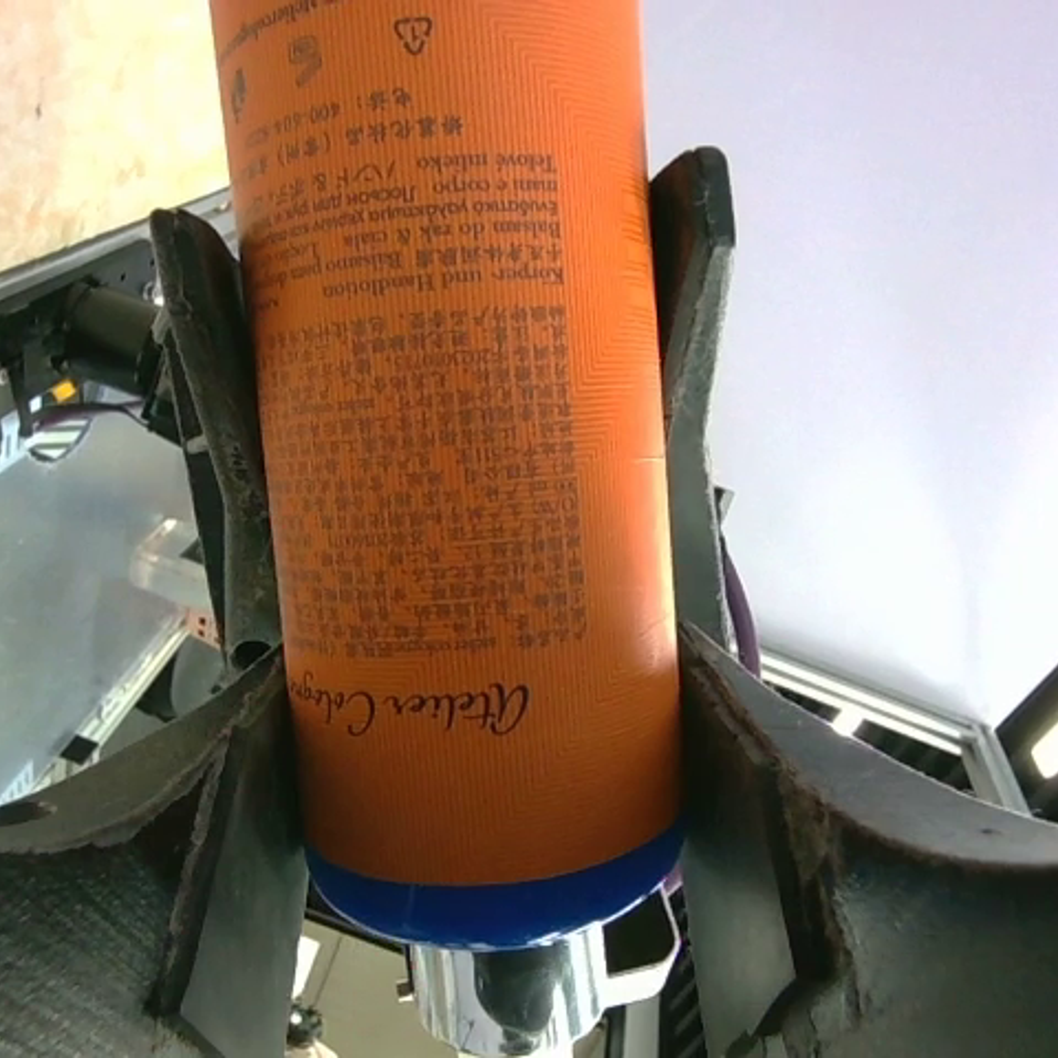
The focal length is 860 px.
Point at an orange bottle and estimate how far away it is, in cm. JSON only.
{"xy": [439, 166], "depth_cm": 9.2}
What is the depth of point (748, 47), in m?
0.673
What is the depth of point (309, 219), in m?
0.096
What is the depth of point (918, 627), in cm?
92.7
